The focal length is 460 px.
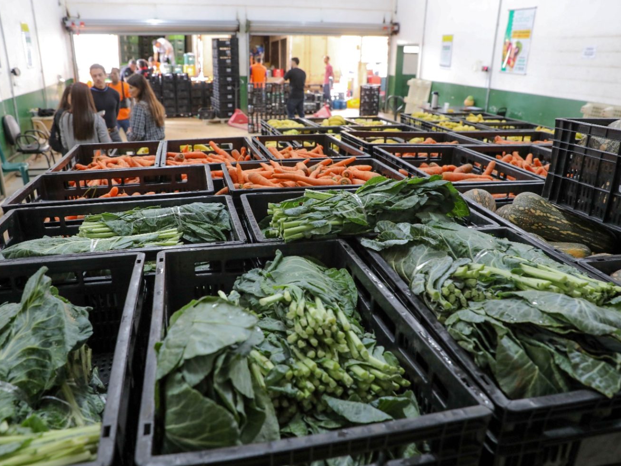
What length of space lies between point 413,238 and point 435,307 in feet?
1.30

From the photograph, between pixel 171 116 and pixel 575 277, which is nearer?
pixel 575 277

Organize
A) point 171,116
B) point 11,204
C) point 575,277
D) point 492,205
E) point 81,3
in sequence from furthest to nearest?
point 171,116
point 81,3
point 492,205
point 11,204
point 575,277

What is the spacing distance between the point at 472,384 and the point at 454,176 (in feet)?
8.36

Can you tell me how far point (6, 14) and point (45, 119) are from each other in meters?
1.81

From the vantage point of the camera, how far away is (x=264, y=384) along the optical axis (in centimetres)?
119

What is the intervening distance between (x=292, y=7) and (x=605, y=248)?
466 inches

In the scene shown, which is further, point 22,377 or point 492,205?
point 492,205

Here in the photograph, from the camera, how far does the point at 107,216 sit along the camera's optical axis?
225 cm

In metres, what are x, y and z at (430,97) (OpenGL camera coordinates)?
(2.91, 3.29, -11.26)

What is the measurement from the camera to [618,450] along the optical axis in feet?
3.95

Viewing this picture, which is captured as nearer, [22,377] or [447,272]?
[22,377]

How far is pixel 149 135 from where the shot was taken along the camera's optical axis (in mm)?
5258

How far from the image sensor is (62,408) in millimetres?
1217

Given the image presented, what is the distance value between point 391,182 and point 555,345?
3.66 feet

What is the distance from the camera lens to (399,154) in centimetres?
425

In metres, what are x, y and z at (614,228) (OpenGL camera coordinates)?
(1.38, 0.02, -2.14)

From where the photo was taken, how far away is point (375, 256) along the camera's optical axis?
1.79 m

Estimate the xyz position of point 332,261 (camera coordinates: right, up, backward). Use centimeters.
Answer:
(9, -12, -197)

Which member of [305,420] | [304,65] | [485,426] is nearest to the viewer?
[485,426]

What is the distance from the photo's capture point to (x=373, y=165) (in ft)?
11.8

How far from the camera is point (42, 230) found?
2347mm

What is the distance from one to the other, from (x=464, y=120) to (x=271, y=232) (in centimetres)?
500
